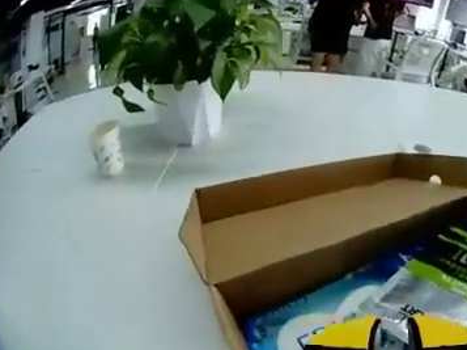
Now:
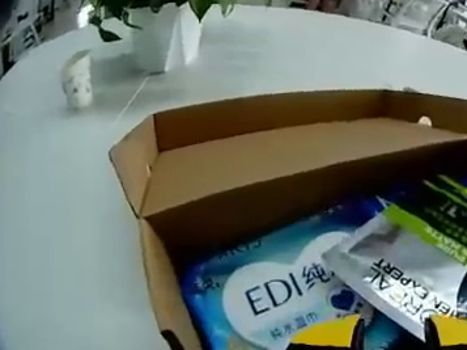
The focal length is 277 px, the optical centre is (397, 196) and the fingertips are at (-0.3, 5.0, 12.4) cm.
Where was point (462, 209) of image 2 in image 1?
out of view
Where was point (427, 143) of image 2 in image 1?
[439, 202]
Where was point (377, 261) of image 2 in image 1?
[403, 306]
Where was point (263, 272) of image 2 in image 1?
[310, 322]
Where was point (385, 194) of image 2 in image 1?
[406, 251]
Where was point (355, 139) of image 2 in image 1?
[378, 203]
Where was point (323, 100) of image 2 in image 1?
[347, 168]
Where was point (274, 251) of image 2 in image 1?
[318, 304]
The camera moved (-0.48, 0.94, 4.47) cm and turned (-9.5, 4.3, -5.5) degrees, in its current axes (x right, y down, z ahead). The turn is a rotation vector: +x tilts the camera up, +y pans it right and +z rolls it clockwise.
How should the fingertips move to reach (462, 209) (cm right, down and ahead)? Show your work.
In image 1: out of view, so can't triangulate
Depth ≈ 23.7 cm
Right of the camera = (x − centre x) × depth ÷ focal length = (462 − 397) × 23.7 ÷ 277 = 5.6 cm
Down from the camera = (y − centre y) × depth ÷ focal length = (209 − 196) × 23.7 ÷ 277 = 1.1 cm
From the fingertips = (right, down, depth) − fingertips = (5.6, 1.1, 23.7) − (-0.3, 5.0, 12.4) = (5.9, -3.9, 11.3) cm
Is that point where the fingertips would close? no
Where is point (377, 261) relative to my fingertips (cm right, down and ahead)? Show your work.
In image 1: (403, 306)
Lens distortion: small
With the camera's turn undone = (403, 306) rotated by (9.5, -4.3, 5.5) degrees = (374, 255)
Disparity in y = 255 − 261 = -6 px, too small to triangulate
Depth ≈ 17.3 cm
Right of the camera = (x − centre x) × depth ÷ focal length = (377 − 397) × 17.3 ÷ 277 = -1.2 cm
Down from the camera = (y − centre y) × depth ÷ focal length = (261 − 196) × 17.3 ÷ 277 = 4.1 cm
From the fingertips = (right, down, depth) − fingertips = (-1.2, 4.1, 17.3) − (-0.3, 5.0, 12.4) = (-0.9, -0.9, 4.9) cm
Is that point where the fingertips would close? no
